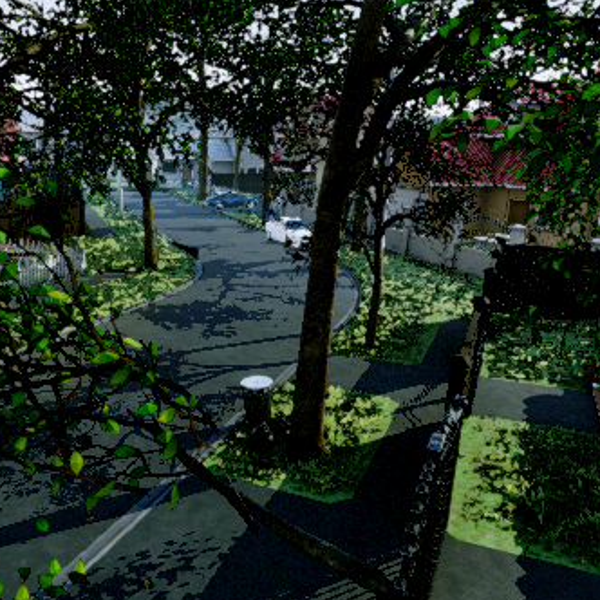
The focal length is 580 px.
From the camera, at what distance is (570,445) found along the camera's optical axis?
11.6 m

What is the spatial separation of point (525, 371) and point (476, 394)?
7.60ft

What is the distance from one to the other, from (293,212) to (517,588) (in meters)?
38.1

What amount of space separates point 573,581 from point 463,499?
2.01m

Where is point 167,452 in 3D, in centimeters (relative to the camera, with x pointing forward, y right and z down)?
(161, -39, 44)

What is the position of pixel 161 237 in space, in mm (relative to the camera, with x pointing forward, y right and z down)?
(34441, -8579, -3768)

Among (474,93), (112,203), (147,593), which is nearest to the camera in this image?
(474,93)

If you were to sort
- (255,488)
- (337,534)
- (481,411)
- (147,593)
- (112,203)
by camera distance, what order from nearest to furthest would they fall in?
(147,593)
(337,534)
(255,488)
(481,411)
(112,203)

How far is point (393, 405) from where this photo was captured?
1306cm

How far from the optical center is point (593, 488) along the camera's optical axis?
33.5ft

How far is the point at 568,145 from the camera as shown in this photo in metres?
9.11

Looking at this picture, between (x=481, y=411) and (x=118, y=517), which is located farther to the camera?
(x=481, y=411)

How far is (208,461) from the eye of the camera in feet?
34.1

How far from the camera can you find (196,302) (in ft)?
67.8

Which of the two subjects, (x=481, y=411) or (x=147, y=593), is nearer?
(x=147, y=593)

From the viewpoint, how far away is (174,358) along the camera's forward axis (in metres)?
15.2

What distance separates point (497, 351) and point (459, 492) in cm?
776

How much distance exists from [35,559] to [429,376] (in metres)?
10.1

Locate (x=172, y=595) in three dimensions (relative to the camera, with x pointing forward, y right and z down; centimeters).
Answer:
(711, -164, 374)

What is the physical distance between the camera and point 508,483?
33.6 ft

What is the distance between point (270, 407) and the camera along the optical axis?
11.7 metres

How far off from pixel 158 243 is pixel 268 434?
934 inches

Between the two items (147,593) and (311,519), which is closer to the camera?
(147,593)
